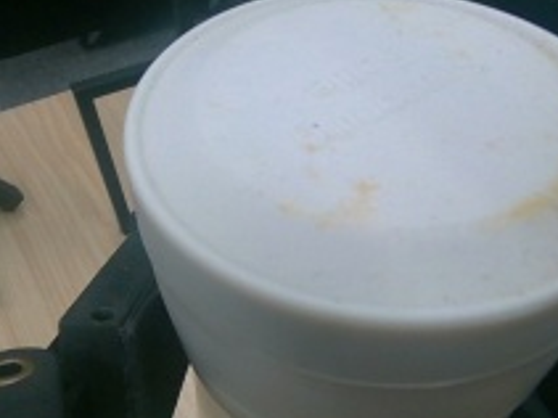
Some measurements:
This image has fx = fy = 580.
1. What is the depth value of the surface at <107, 292>? Round it.
Roughly 8 cm.
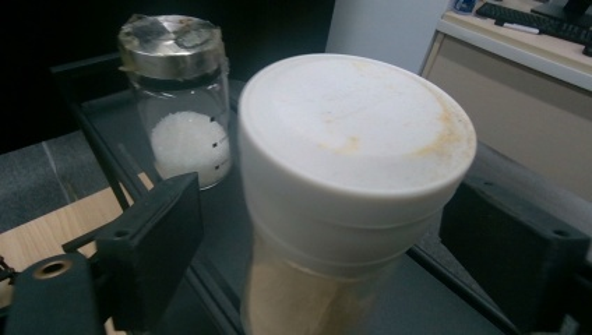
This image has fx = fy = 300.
2. What is the depth value of the surface at <67, 150>? Round it.
Roughly 155 cm.
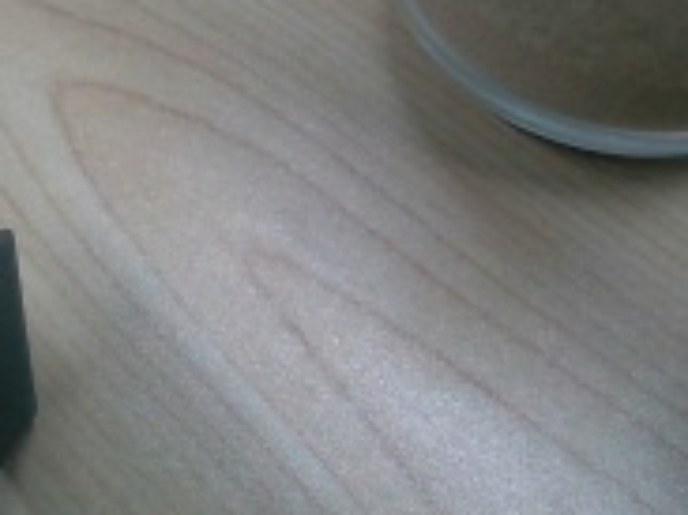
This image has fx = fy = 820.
3. What is the depth value of the surface at <347, 404>? Round it.
Roughly 8 cm.
